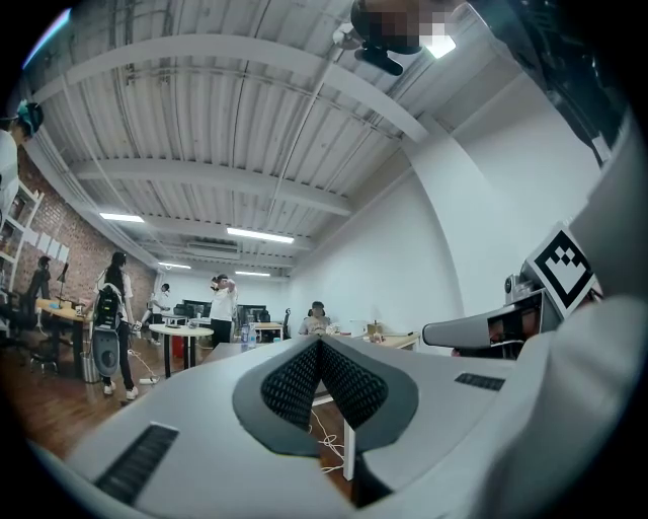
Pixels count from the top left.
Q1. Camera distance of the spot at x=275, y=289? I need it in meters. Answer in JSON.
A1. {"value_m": 5.548}

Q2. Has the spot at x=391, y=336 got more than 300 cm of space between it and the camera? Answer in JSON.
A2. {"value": false}

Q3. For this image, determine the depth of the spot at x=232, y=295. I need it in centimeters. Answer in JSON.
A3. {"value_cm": 232.3}

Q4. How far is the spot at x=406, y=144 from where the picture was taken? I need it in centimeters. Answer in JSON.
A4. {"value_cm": 150.6}

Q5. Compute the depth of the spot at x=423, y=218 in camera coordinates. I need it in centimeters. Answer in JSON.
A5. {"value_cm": 158.2}

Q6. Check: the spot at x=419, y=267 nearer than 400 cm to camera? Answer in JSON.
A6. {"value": true}

